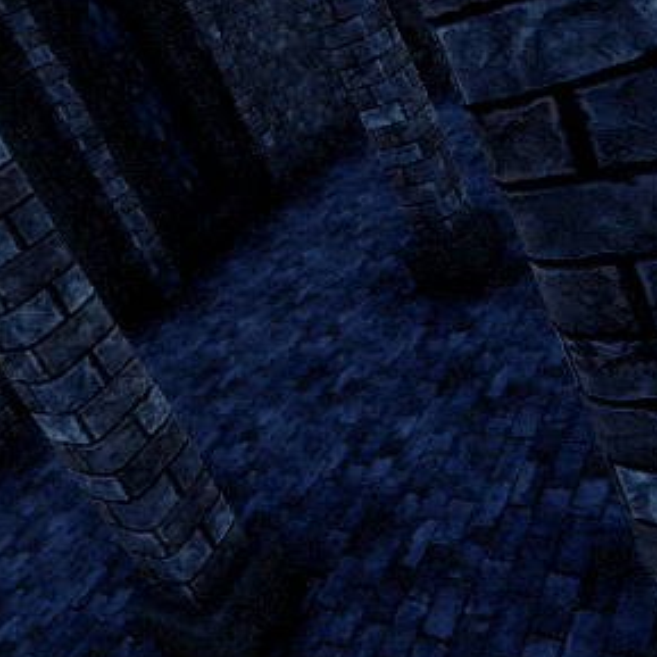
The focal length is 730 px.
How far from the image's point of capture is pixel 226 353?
8.14m

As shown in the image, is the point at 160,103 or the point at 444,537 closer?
the point at 444,537

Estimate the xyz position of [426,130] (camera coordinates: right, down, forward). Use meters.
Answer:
(0.87, -1.81, 6.46)

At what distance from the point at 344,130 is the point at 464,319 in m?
7.77

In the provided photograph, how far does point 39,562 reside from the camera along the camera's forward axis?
20.8ft

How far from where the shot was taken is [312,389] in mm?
6774

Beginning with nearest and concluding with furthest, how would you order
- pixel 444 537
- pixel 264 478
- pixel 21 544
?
1. pixel 444 537
2. pixel 264 478
3. pixel 21 544

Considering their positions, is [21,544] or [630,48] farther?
[21,544]

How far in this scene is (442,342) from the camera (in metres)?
6.53

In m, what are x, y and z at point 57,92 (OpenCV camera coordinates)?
(-3.48, -3.04, 8.72)

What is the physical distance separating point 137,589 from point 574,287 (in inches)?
186

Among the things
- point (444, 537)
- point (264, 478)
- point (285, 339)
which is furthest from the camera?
point (285, 339)

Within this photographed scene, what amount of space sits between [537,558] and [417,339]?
264cm

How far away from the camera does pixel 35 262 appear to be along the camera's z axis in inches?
138

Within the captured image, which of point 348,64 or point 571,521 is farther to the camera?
point 348,64

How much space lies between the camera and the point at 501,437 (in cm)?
527

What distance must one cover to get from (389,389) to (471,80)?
4.86 m

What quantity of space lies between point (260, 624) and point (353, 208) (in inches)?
266

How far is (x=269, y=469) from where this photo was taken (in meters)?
6.07

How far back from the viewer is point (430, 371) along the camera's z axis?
6.24m

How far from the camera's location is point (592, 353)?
183cm

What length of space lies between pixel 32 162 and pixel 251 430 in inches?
183

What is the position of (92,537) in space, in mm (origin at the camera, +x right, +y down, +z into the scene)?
(-2013, 1705, 6330)
